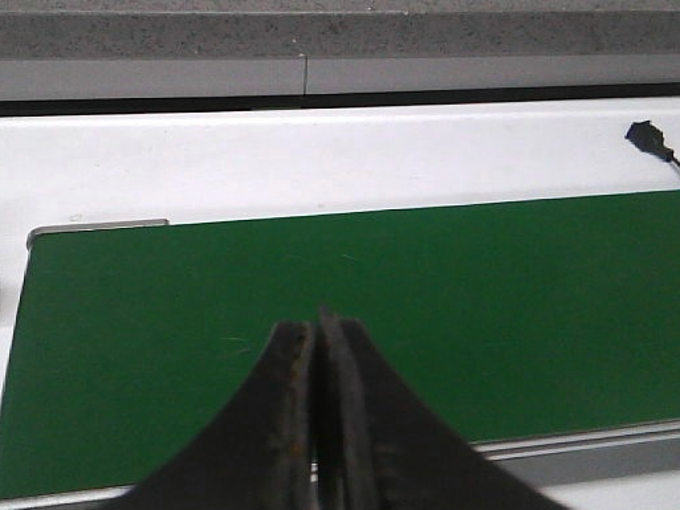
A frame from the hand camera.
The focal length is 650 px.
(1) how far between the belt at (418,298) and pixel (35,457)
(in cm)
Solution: about 20.3 centimeters
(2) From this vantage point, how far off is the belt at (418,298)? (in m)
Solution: about 0.363 meters
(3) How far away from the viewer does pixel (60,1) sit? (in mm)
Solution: about 471 millimeters
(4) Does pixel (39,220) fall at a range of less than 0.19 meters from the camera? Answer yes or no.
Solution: no
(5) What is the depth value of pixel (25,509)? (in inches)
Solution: about 10.9 inches
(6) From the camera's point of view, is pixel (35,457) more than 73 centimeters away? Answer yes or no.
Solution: no
